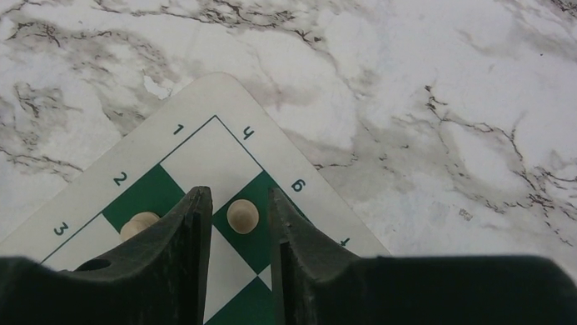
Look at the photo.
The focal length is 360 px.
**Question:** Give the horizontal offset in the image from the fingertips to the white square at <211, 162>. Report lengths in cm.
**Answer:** 1.5 cm left to line up with the white square at <211, 162>.

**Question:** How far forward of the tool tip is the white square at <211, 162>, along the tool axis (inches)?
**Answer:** 1.2 in in the pointing direction.

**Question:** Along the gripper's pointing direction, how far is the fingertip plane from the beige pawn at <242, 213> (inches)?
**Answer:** Estimated 0.4 in.

